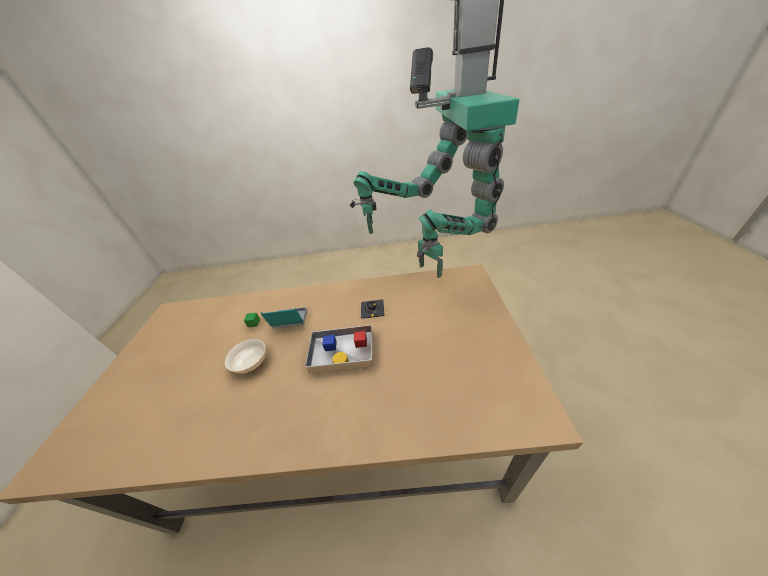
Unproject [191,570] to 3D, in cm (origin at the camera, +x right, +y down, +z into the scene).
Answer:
(-88.3, 129.6, 125.5)

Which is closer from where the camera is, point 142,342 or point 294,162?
point 142,342

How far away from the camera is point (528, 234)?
3.062 m

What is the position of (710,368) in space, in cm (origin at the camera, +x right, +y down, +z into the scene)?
(200.7, 49.5, 168.1)

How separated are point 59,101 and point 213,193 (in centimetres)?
122.2

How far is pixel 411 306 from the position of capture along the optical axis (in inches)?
50.79

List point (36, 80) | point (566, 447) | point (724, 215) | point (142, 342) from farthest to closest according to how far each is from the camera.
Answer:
point (724, 215) → point (36, 80) → point (142, 342) → point (566, 447)

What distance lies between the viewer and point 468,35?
39.81 inches

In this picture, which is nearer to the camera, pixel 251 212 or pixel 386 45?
pixel 386 45

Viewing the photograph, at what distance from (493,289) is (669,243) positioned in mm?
2645

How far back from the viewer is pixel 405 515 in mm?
1315

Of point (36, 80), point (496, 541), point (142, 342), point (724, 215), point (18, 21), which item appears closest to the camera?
point (496, 541)

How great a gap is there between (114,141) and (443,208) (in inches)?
124.21

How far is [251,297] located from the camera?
1490 millimetres

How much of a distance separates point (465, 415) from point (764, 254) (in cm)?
341.4

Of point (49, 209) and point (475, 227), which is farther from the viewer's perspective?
point (49, 209)

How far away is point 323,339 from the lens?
1129mm

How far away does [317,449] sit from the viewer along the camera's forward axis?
0.853 meters

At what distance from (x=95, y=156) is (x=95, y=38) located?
3.152 ft

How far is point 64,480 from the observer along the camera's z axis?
2.860 ft

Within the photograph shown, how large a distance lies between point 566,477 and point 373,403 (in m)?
1.157

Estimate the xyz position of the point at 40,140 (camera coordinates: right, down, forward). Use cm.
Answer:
(-290.3, -124.7, 231.1)

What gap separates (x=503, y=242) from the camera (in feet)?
9.840
